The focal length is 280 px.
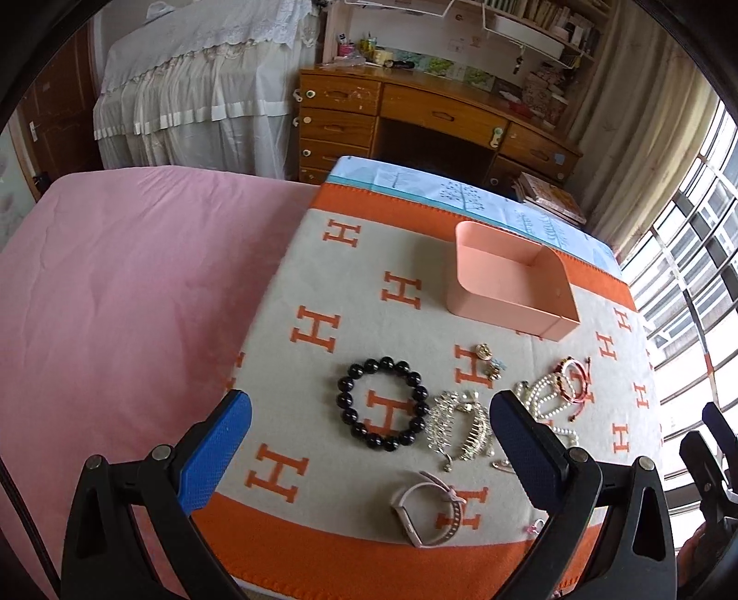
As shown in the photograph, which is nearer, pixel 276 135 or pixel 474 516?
pixel 474 516

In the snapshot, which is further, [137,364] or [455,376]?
[137,364]

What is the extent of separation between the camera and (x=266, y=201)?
583 millimetres

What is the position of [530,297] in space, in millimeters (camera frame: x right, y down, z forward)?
(229, -21, 353)

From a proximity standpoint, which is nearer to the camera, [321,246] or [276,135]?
[321,246]

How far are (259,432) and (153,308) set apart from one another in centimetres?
36.2

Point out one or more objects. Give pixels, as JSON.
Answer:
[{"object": "black bracelet", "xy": [382, 404]}, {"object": "pink bed", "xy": [120, 286]}]

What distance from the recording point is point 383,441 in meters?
0.233

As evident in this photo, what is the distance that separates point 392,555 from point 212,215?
2.215ft

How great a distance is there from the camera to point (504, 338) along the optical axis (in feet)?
1.030

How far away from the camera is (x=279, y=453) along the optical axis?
0.222 m

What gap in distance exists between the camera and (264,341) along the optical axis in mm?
277

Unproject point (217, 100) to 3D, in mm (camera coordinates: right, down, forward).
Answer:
(-639, -901, 826)

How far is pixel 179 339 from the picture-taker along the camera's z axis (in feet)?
1.290

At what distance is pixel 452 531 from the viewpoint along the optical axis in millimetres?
194

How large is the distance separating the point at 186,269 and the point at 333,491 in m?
0.474

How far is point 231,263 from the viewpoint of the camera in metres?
0.486

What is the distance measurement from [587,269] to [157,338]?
0.791 meters
